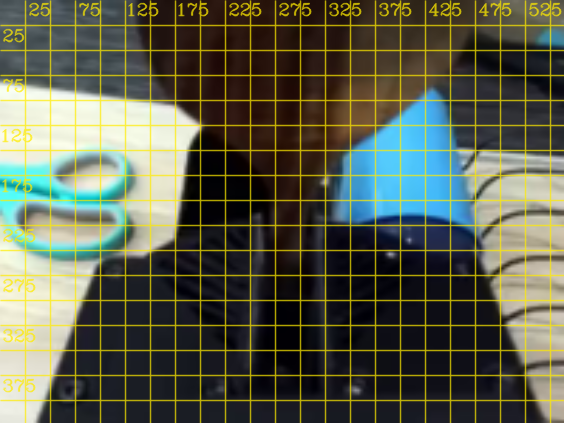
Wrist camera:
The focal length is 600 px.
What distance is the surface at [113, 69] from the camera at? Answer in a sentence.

It's about 156.4 centimeters away.

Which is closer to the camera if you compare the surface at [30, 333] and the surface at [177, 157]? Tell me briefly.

Going with the surface at [30, 333].

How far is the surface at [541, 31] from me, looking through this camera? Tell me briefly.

Somewhere near 156.2 centimeters.

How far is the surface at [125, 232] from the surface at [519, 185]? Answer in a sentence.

It's about 25.1 centimeters.

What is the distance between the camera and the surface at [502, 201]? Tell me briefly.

Somewhere near 38.3 centimeters.

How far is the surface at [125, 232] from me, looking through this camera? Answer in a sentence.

That's 35.0 centimeters.

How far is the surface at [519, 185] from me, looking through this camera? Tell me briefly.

About 39.0 centimeters from the camera.

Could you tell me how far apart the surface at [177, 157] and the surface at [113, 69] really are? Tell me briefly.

Somewhere around 128.0 centimeters.

